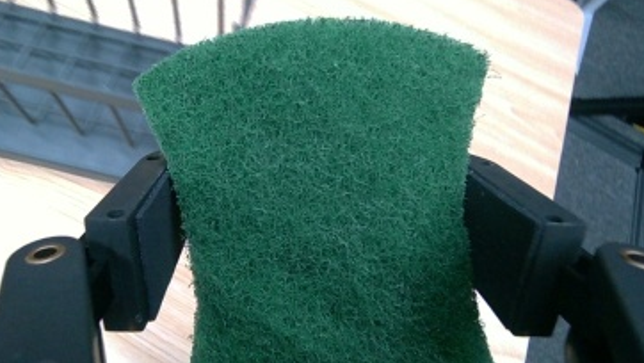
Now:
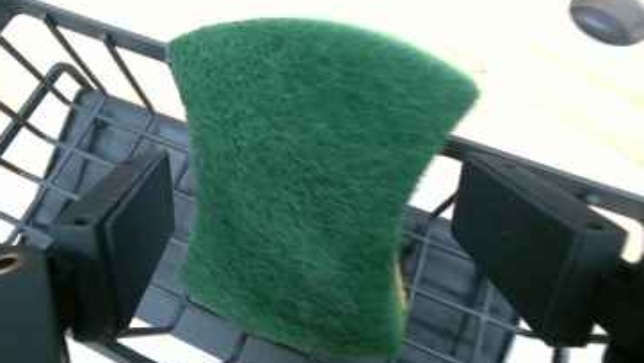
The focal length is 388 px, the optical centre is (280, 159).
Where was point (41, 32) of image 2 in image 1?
out of view
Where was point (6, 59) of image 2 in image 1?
out of view
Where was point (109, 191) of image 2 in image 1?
on the gripper
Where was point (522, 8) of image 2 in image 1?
out of view
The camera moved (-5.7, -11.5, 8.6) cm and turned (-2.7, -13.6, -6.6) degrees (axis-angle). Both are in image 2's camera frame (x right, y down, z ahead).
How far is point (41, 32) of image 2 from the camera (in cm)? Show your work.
Same point in image 1: out of view, so can't triangulate
Estimated depth ≈ 26.6 cm
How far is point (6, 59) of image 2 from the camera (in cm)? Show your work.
Same point in image 1: out of view, so can't triangulate
Estimated depth ≈ 25.9 cm
